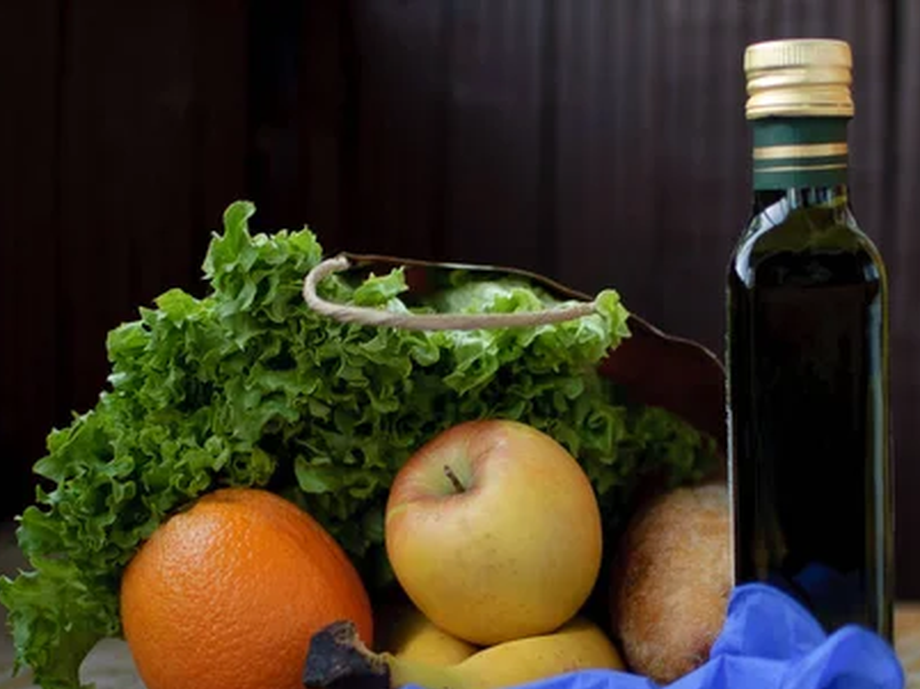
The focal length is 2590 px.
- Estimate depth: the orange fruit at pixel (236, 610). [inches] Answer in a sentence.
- From the lens, the orange fruit at pixel (236, 610) is about 34.1 inches away.
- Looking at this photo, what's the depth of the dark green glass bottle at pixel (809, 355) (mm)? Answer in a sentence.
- The dark green glass bottle at pixel (809, 355) appears at a camera distance of 854 millimeters.
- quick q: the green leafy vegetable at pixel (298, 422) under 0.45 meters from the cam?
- no
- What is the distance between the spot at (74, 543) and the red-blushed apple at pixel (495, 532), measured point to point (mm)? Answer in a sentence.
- As the crow flies, the spot at (74, 543) to the red-blushed apple at pixel (495, 532) is 148 millimeters.
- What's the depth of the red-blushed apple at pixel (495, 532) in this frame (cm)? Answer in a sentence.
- The camera is separated from the red-blushed apple at pixel (495, 532) by 87.5 centimeters.
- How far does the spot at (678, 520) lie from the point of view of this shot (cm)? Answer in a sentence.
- The distance between the lens and the spot at (678, 520) is 94.4 centimeters.
